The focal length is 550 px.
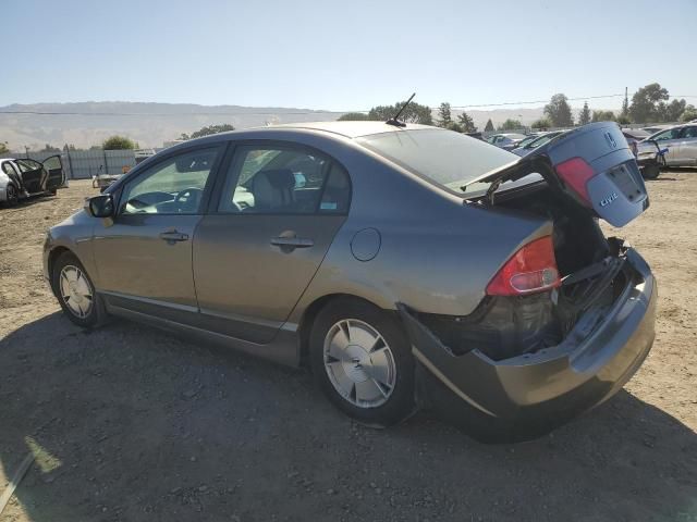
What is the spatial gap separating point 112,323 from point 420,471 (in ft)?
10.4

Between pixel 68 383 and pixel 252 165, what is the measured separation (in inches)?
77.3

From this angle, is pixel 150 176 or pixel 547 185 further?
pixel 150 176

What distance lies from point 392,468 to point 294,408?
0.81 m

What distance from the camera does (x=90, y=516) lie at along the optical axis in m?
2.46

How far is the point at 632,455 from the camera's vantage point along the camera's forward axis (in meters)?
2.69

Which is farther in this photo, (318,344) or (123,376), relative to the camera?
(123,376)

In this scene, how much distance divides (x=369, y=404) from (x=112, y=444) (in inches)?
55.8

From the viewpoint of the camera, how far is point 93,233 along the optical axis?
429 cm

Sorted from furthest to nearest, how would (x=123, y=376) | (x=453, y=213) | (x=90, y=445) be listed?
1. (x=123, y=376)
2. (x=90, y=445)
3. (x=453, y=213)

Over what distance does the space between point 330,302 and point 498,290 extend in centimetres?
94

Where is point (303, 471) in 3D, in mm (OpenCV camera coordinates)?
(-222, 1033, 2707)

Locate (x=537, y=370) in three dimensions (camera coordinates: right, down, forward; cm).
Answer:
(79, 46, 232)

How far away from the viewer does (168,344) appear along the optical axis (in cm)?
428

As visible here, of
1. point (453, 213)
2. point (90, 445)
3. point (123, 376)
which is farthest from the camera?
point (123, 376)

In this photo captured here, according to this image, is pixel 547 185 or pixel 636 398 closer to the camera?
pixel 547 185

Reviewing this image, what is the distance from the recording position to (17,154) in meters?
40.2

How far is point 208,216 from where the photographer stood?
11.4 feet

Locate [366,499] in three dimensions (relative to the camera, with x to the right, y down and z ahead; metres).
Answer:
(0.08, 1.08, 2.49)

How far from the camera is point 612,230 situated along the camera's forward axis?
7891 millimetres

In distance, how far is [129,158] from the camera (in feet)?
126

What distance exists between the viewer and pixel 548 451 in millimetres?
2754

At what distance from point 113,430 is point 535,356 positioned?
7.70ft
